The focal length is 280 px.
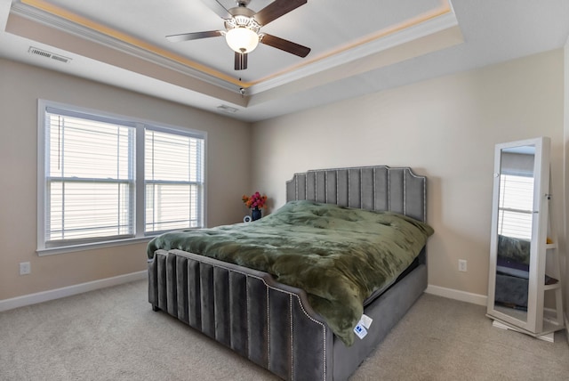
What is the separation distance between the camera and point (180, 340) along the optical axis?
211cm

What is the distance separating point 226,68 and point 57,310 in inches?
122

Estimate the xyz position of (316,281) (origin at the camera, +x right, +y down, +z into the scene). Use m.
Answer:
(0.18, 0.50, 1.52)

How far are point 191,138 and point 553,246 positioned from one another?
13.8 ft

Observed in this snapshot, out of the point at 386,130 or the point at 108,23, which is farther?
the point at 386,130

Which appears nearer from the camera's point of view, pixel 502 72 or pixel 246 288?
pixel 246 288

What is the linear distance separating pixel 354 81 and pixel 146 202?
3009 millimetres

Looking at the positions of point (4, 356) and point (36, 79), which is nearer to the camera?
point (4, 356)

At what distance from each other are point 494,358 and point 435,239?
4.39 ft

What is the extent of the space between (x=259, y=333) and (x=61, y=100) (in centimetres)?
312

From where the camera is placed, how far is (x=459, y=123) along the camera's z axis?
9.50 ft

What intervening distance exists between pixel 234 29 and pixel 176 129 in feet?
7.50

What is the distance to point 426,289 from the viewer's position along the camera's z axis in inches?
122

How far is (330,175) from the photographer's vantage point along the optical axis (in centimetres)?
378

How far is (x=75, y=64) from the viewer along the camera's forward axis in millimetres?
2725

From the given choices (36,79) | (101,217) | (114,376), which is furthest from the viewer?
(101,217)

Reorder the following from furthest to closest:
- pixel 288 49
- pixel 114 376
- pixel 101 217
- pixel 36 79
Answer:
pixel 101 217
pixel 36 79
pixel 288 49
pixel 114 376

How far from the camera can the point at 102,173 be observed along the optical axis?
130 inches

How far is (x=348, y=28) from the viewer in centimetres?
258

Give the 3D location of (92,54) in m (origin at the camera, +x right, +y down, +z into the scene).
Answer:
(-1.79, -1.26, 2.59)

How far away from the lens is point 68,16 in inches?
94.2

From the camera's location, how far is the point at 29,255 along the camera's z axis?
2.79 m

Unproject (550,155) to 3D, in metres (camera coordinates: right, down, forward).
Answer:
(2.31, -0.30, 2.42)
